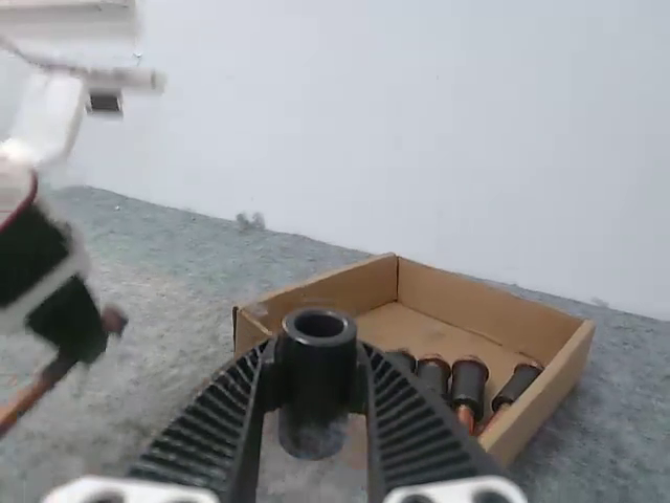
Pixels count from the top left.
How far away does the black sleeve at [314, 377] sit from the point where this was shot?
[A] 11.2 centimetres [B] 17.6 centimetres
[A] 11.2 centimetres
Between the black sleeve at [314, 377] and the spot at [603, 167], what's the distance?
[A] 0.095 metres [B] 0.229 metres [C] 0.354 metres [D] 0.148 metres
[C] 0.354 metres
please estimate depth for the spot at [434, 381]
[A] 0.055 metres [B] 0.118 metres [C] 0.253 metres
[C] 0.253 metres
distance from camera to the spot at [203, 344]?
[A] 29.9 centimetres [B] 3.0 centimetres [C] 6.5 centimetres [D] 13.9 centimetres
[A] 29.9 centimetres
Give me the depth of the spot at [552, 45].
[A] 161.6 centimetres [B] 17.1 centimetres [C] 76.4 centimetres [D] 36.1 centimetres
[D] 36.1 centimetres
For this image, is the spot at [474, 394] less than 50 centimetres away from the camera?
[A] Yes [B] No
[A] Yes
